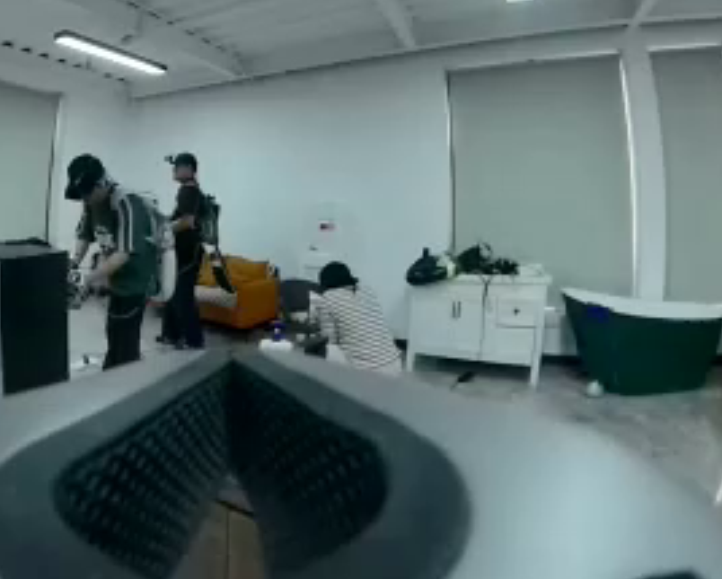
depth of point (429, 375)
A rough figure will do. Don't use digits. Three hundred thirty-two centimetres.
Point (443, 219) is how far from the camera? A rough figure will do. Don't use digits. Three hundred seventy-three centimetres.
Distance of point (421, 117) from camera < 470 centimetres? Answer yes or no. Yes.
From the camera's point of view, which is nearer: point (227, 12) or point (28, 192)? Point (227, 12).
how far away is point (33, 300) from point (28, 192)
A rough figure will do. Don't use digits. Three hundred fifty-six centimetres.
